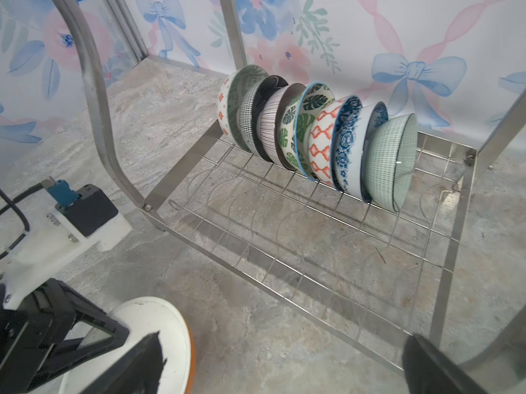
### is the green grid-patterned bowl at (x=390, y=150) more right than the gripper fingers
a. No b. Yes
b.

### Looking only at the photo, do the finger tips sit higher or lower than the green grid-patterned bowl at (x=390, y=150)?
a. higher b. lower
b.

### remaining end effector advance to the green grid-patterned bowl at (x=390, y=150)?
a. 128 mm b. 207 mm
b.

